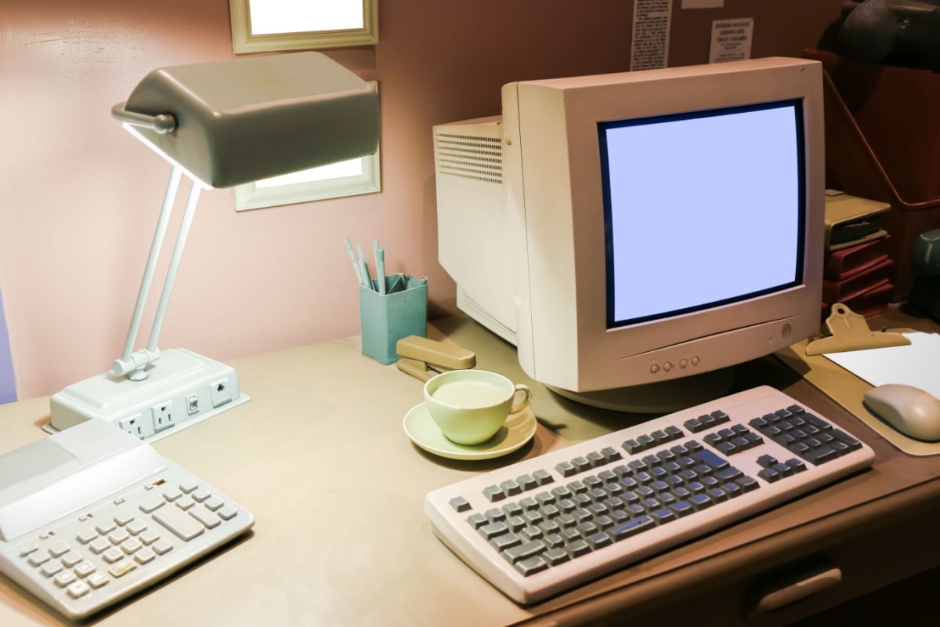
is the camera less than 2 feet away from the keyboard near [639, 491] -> no
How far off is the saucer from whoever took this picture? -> approximately 5 feet
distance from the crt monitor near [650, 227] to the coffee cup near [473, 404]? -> approximately 1 foot
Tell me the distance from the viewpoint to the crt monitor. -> approximately 5 feet
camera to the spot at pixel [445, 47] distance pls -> approximately 6 feet
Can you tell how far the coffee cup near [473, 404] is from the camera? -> approximately 5 feet
